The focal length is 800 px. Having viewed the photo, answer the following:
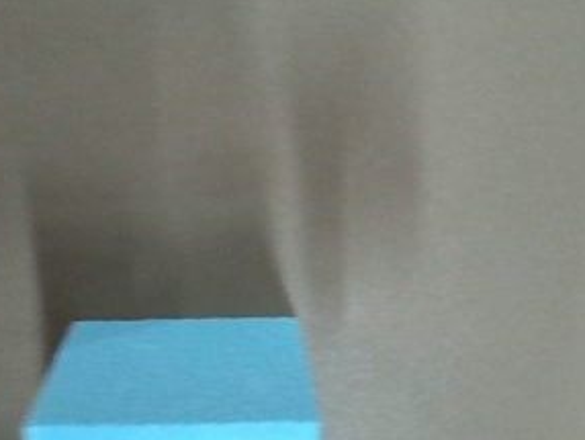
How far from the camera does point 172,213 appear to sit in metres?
0.20

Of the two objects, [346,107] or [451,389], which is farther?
[451,389]

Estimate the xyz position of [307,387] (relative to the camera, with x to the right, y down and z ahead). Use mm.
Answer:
(3, 35, 164)

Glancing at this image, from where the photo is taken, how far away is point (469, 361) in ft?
0.72

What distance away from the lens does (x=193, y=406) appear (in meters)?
0.15

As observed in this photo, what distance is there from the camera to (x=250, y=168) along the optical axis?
20.1 centimetres

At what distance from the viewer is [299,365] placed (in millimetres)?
177

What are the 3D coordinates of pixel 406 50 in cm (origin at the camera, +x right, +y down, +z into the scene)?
(2.8, -4.1, 19.9)

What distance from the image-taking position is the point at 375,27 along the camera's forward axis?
197 mm

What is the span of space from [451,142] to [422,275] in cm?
3.5

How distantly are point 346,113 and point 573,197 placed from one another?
0.06 m

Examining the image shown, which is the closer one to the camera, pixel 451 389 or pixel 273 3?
pixel 273 3

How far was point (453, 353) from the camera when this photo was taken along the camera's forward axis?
0.22m

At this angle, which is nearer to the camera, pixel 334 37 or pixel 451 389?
pixel 334 37

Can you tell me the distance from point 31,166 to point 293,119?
0.219ft

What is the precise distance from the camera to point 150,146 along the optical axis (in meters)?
0.20

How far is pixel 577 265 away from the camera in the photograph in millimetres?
216

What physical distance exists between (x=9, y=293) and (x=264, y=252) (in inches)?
2.67

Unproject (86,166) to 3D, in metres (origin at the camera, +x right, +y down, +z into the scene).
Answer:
(-0.052, -0.013, 0.197)

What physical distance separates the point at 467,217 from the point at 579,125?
36 mm

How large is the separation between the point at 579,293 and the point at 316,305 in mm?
71
